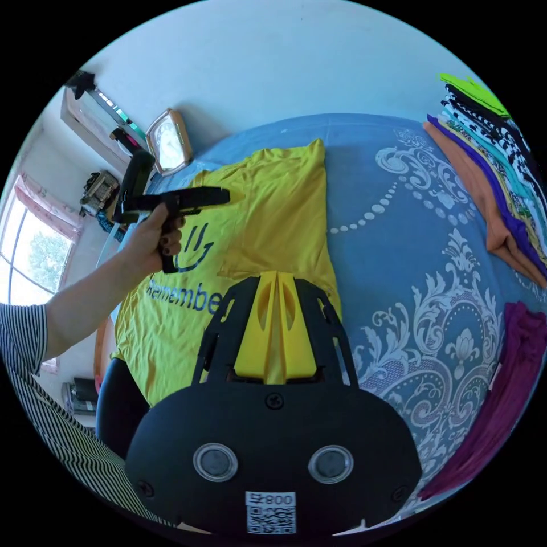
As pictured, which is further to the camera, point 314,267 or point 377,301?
point 314,267

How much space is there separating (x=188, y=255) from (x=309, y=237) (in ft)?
1.20

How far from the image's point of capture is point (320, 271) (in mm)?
267

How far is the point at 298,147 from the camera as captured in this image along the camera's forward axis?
441 millimetres

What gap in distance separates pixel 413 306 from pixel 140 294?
825 mm

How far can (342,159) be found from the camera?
36.3cm

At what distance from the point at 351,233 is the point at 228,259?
10.96 inches

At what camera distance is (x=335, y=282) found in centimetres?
24.7

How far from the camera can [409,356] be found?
0.17 meters

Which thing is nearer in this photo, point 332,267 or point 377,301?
point 377,301

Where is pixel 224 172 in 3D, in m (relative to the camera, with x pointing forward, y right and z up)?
(0.548, -0.205, 0.424)

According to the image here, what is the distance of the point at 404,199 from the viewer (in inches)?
10.24

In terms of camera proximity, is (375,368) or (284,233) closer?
(375,368)

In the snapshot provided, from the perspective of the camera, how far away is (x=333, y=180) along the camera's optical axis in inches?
13.61

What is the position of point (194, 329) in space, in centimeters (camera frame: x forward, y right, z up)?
(33.6, -19.1, -12.0)

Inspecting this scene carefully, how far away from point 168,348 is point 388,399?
484mm

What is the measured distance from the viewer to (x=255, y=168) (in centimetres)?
47.1

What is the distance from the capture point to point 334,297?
23.9cm

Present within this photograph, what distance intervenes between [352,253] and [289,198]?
0.21 m

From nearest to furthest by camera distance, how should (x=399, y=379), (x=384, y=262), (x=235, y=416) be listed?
(x=235, y=416)
(x=399, y=379)
(x=384, y=262)

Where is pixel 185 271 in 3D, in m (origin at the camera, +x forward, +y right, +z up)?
(0.429, -0.265, 0.019)

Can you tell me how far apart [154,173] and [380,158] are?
1.76m

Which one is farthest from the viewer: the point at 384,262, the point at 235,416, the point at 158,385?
the point at 158,385
